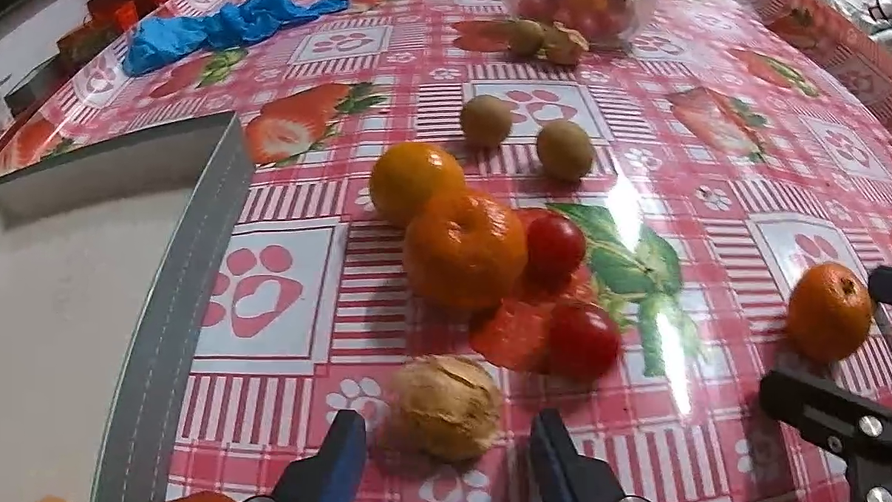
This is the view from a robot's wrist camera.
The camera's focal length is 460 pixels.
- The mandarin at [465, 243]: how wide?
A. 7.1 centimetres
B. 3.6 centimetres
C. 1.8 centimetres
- B. 3.6 centimetres
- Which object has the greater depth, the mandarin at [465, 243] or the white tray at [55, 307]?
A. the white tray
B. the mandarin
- A. the white tray
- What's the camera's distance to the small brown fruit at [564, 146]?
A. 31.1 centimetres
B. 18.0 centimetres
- B. 18.0 centimetres
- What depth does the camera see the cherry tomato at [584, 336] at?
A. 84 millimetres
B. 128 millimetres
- B. 128 millimetres
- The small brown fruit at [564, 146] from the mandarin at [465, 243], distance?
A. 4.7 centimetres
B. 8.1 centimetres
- B. 8.1 centimetres
